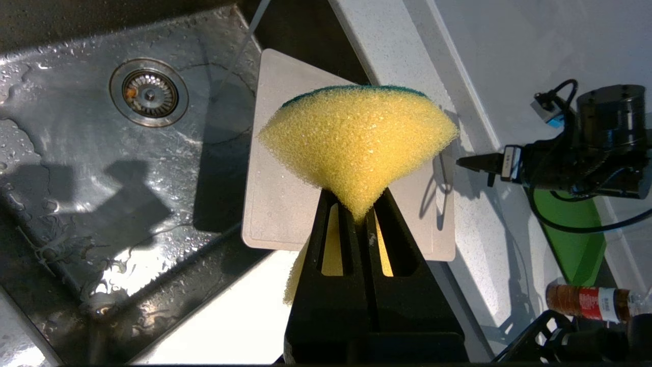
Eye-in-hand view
Does point (384, 76) lie farther from the camera than the bottle at (586, 301)? Return a boolean. Answer: false
Depth reading at point (568, 88), in mm? Answer: about 413 millimetres
closest to cam between point (433, 29) and point (112, 230)? Answer: point (112, 230)
the depth at point (70, 214), in mm? Answer: about 352 millimetres
Need depth of point (516, 325) from the camera. In mm, please. Answer: about 557 millimetres
Is point (249, 317) more than 500 millimetres from where the picture was taken? Return a boolean. Answer: false
Not the pixel distance, the real one: how far is the bottle at (586, 301) from point (249, 317), in mm? Answer: about 627 millimetres
What's the length of the vector from point (70, 214) to point (568, 88), in mm? Answer: about 605 millimetres
